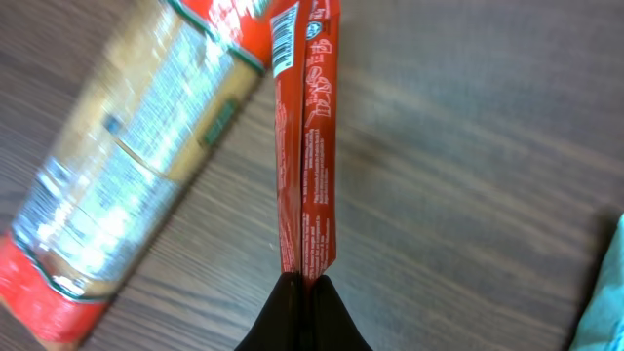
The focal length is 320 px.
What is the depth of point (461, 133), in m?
0.17
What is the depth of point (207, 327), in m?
0.21
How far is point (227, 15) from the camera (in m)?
0.16
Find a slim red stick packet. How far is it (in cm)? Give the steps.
Pixel: (304, 20)
Edge pixels: (276, 142), (334, 143)
Apparent size = √((334 - 276)² + (143 - 142)²) = 58 px
Physical size ≈ 1.8 cm
Depth = focal length · physical size / apparent size = 320 · 1.8 / 58 = 9.9 cm
